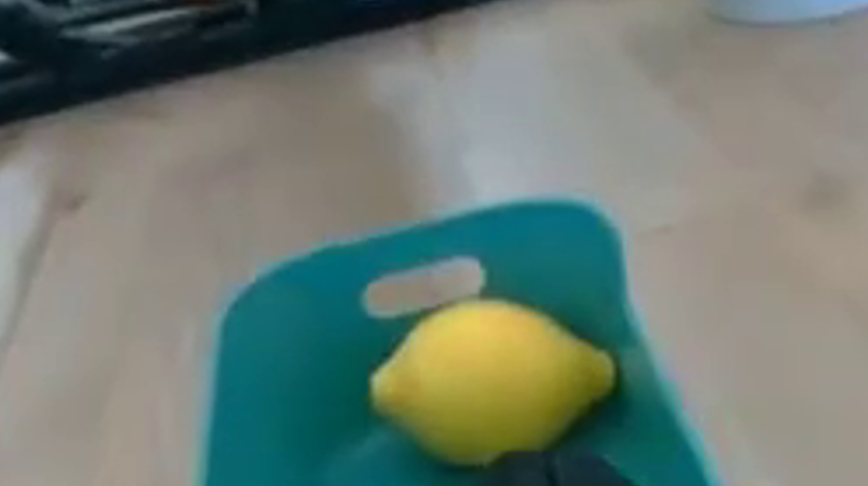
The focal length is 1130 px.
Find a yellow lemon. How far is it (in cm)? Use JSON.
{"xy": [488, 382], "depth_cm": 26.5}
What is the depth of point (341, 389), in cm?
29.9
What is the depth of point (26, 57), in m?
0.62
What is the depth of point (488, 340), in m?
0.27
